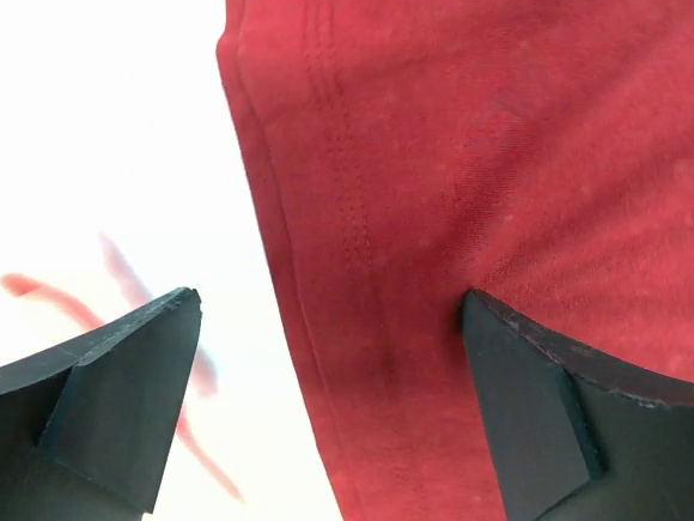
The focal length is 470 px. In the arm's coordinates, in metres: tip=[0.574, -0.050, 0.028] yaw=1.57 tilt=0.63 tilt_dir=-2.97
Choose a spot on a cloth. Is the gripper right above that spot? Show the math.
Cloth: pixel (497, 120)
Spot straight below the gripper: (329, 291)
Error right in the picture ≈ 0.047 m
Error up in the picture ≈ 0.052 m
Picture right, in the arm's axes = (cos(yaw), sin(yaw)) = (cos(1.57), sin(1.57)) = (0.001, 1.000)
Picture up, in the arm's axes = (-sin(yaw), cos(yaw)) = (-1.000, 0.001)
Move = error right * picture right + error up * picture up = 0.047 * (0.001, 1.000) + 0.052 * (-1.000, 0.001) = (-0.052, 0.047) m
Target = tip + move = (0.574, -0.050) + (-0.052, 0.047) = (0.522, -0.003) m
Length of the move = sqrt((-0.052)^2 + 0.047^2) = 0.070 m
Lined up (within 0.02 m)? 0.070 >= 0.02, so no
